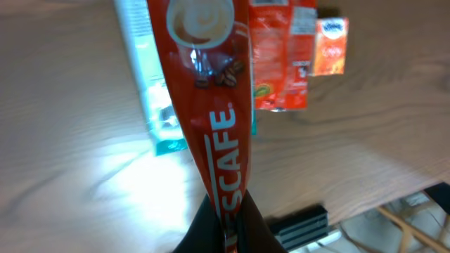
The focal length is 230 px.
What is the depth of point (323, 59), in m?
0.304
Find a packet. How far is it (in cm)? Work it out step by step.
Position in the image: (332, 27)
Edge pixels: (327, 74), (333, 18)
Apparent size = √((333 - 327)² + (74 - 18)²) = 56 px
True size ≈ 7.1 cm
Depth = focal length × true size / apparent size = 230 × 7.1 / 56 = 29.2 cm
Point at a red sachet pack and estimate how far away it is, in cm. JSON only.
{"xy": [282, 21], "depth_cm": 26.6}
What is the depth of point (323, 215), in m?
0.415
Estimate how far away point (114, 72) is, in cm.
26.9
